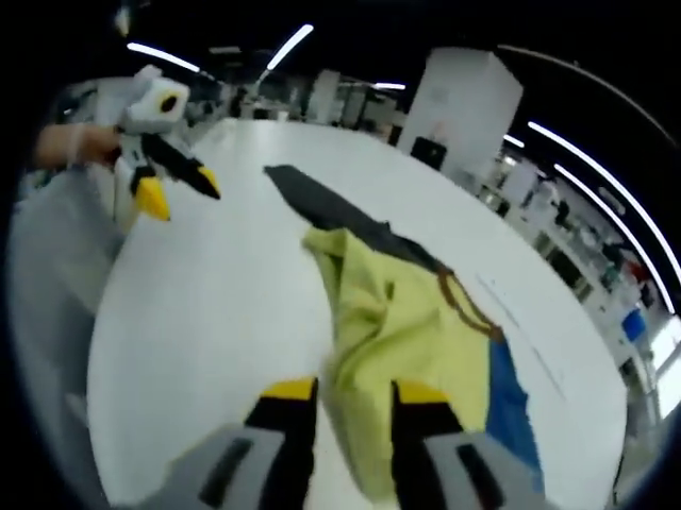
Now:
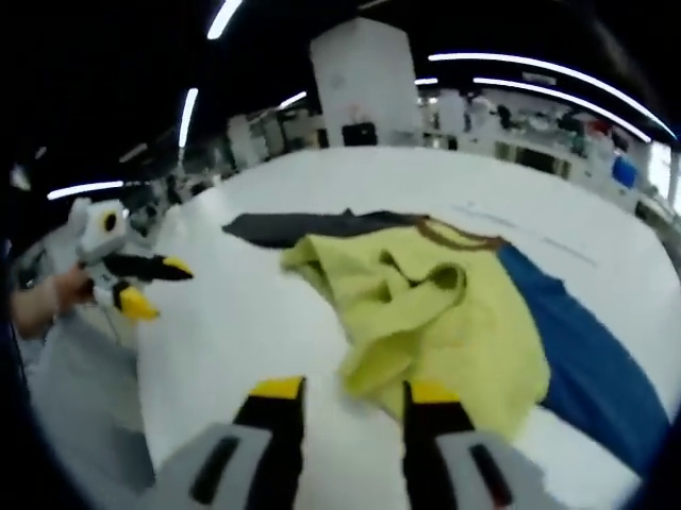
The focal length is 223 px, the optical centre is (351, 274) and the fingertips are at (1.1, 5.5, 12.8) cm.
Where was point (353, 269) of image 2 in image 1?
[367, 284]
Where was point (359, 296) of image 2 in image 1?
[359, 313]
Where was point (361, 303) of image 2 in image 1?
[358, 320]
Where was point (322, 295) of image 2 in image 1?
[326, 290]
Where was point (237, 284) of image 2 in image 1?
[254, 232]
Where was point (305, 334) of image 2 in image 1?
[294, 319]
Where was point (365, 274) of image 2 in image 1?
[374, 295]
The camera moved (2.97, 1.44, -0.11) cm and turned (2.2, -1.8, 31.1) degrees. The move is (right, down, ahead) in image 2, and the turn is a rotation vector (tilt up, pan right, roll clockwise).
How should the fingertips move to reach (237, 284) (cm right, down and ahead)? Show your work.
Same point in image 1: (254, 232)
Lens distortion: too large to triangulate
Depth by eye: about 28.9 cm
Right of the camera: about -16.2 cm
Down from the camera: about 1.4 cm
From the fingertips = (right, down, depth) - fingertips = (-16.2, 1.4, 28.9) - (1.1, 5.5, 12.8) = (-17.3, -4.1, 16.1) cm
If I closed now, would that point be between the fingertips? no
